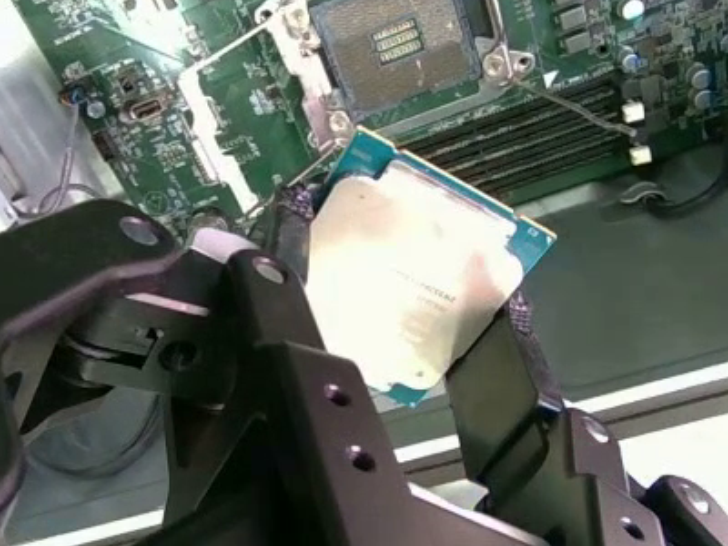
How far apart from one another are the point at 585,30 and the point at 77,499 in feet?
0.905

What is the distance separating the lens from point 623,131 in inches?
12.61

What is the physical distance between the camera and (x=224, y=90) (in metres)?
0.318

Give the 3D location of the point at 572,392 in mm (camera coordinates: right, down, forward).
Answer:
(66, 38, 229)

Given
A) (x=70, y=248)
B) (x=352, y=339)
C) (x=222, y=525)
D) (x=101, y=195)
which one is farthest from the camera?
(x=101, y=195)

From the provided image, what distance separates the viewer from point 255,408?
9.0cm

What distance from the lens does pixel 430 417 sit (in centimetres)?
24.2

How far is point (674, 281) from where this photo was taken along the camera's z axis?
26.5 centimetres

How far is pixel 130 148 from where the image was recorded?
0.332 metres

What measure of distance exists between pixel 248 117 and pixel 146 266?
0.773 feet

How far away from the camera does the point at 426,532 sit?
7.3cm

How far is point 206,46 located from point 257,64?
0.022 metres

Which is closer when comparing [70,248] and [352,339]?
[70,248]

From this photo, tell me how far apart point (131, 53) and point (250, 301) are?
0.243 meters

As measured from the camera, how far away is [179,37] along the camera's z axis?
306mm

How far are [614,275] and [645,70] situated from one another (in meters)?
0.094

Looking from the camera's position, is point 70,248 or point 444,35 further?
point 444,35

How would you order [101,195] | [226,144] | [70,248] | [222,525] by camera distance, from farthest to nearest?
[101,195] > [226,144] > [70,248] > [222,525]

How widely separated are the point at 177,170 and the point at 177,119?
2.5cm

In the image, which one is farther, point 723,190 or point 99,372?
point 723,190

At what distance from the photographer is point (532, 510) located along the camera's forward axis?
10.9cm

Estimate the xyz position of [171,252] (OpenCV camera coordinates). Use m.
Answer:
(-0.028, -0.003, 0.106)

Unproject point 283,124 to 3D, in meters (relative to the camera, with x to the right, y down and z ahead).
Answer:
(-0.036, -0.066, 0.326)
